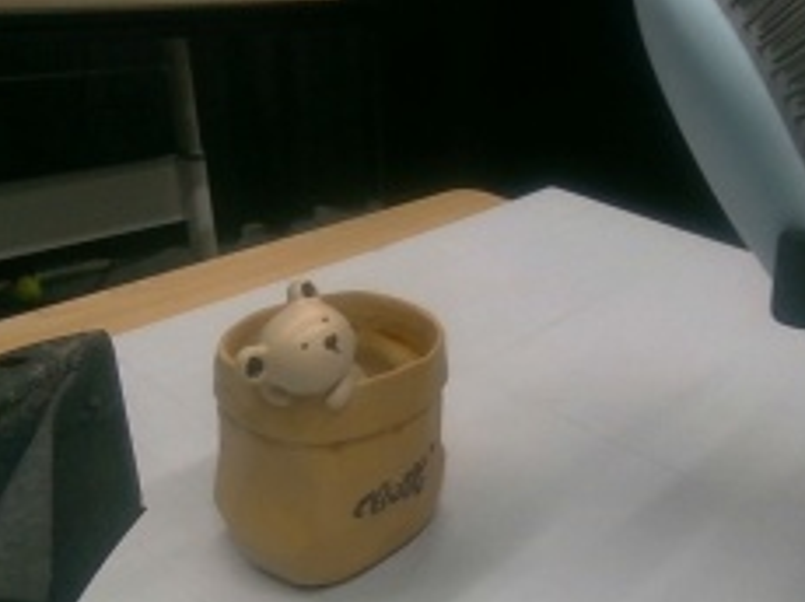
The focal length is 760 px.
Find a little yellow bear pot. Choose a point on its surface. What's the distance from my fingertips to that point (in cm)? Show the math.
Where the fingertips would meet: pixel (507, 374), depth ≈ 10.8 cm
Little yellow bear pot: pixel (330, 439), depth ≈ 23.2 cm
Ahead = object depth - fingertip depth = 23.2 - 10.8 = 12.4 cm
Right of the fingertips ≈ -4.9 cm
Down from the fingertips ≈ 1.4 cm
Straight-line distance = √(ahead² + right² + down²) = √(12.4² + (-4.9)² + 1.4²) = 13.4 cm
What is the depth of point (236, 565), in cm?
27.0
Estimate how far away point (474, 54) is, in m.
1.364
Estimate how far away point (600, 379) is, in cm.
39.4
